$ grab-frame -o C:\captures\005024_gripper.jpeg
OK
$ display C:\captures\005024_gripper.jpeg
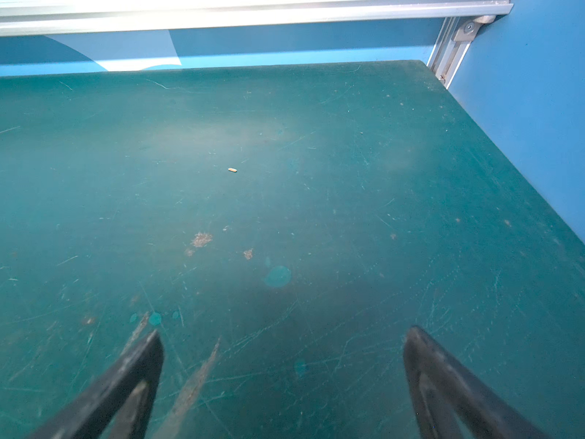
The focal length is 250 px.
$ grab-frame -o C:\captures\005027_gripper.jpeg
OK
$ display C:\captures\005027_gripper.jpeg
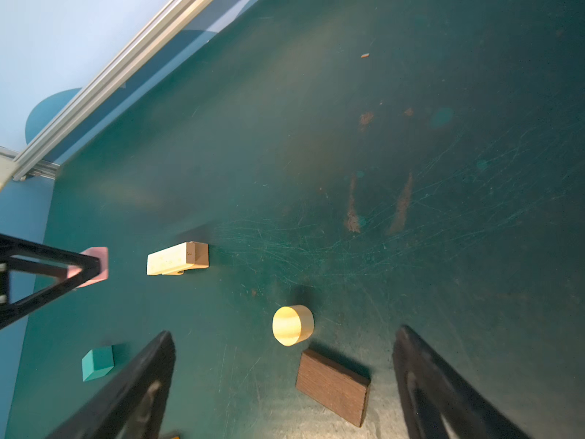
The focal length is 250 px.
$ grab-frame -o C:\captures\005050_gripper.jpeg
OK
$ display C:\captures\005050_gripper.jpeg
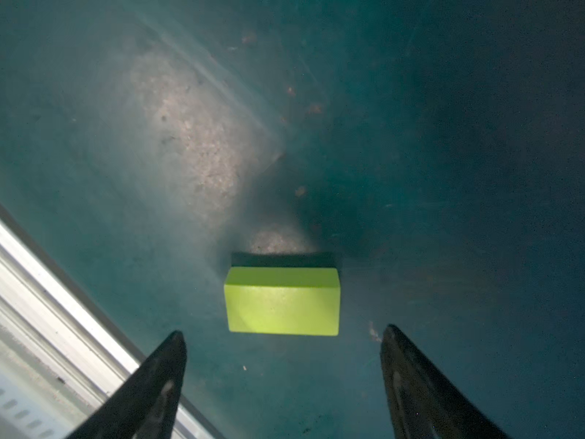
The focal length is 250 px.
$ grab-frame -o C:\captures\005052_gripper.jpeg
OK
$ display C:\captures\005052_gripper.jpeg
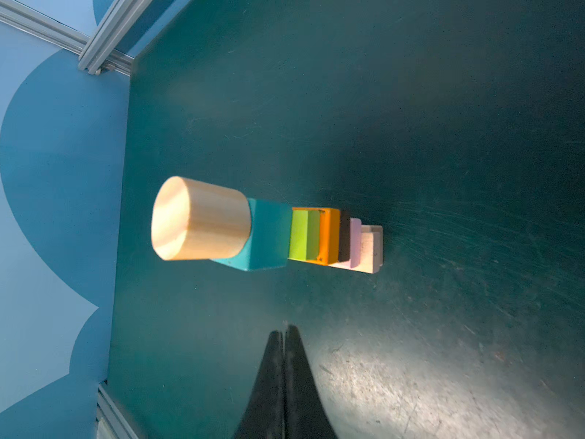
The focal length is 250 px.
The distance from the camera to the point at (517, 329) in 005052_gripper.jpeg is 15.9 cm.
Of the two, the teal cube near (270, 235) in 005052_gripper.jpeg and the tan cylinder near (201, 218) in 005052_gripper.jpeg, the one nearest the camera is the tan cylinder.
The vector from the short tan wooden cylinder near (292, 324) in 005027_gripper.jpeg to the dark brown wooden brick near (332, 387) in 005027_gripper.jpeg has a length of 5.6 cm.
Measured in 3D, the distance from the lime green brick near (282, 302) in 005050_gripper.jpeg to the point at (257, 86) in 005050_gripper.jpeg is 8.4 cm.
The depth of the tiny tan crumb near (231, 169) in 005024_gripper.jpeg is 24.0 cm.
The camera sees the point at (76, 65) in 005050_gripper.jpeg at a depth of 8.7 cm.
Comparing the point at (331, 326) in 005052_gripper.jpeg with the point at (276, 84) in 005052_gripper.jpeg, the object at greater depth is the point at (276, 84) in 005052_gripper.jpeg.
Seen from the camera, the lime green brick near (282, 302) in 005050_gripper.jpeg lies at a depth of 11.0 cm.
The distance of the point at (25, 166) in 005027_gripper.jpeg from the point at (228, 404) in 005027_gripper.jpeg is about 77.3 cm.
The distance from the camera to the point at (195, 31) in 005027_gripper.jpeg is 42.0 cm.
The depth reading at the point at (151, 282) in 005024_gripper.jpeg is 17.7 cm.
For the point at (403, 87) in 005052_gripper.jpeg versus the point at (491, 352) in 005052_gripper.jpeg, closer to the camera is the point at (491, 352) in 005052_gripper.jpeg.
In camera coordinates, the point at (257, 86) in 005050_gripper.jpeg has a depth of 8.8 cm.
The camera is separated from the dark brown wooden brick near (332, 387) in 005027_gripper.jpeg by 22.1 cm.
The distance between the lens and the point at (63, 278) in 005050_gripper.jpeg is 12.7 cm.
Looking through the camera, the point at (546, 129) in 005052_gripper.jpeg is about 15.0 cm away.
